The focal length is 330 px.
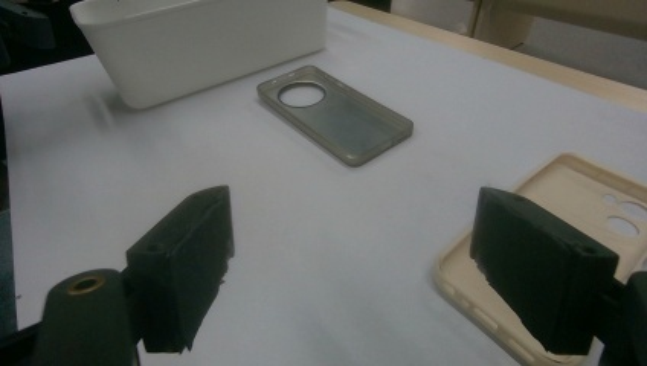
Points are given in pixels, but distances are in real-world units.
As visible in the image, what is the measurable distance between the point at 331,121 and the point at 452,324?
212 mm

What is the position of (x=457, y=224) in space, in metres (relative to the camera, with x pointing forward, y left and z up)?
(0.230, -0.093, -0.029)

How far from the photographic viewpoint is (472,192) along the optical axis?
0.252 meters

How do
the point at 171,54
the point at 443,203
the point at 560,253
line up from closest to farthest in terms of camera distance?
the point at 560,253 → the point at 443,203 → the point at 171,54

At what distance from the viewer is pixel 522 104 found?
335 millimetres

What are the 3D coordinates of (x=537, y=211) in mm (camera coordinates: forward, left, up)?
(80, -52, -7)

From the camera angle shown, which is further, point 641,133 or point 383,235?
point 641,133

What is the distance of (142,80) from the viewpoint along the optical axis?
34.1cm

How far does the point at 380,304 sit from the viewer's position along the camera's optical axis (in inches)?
7.57

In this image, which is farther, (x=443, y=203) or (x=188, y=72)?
(x=188, y=72)

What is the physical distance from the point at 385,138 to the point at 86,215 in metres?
0.256

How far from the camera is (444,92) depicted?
1.183 feet

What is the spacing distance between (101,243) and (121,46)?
192mm

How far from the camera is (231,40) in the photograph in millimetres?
369

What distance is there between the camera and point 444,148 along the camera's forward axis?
29.1 cm

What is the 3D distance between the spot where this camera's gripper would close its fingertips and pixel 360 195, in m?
0.145

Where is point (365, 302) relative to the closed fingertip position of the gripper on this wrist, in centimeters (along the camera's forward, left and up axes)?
(8.2, -1.6, -6.4)

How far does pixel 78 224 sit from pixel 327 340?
0.681 feet

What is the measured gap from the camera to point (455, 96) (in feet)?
1.157

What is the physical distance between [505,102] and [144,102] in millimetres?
381

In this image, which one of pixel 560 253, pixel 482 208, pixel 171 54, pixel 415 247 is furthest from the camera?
pixel 171 54

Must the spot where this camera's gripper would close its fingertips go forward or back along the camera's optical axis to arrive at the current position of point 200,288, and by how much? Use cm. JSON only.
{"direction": "back", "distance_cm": 3.9}

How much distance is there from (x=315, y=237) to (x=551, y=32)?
103.14 inches

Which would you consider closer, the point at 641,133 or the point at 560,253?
the point at 560,253

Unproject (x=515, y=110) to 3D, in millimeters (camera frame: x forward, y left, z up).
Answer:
(328, -191, 72)

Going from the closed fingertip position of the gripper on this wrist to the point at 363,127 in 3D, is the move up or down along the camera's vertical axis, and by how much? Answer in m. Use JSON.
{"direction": "up", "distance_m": 0.060}

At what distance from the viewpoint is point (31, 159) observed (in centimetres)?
31.2
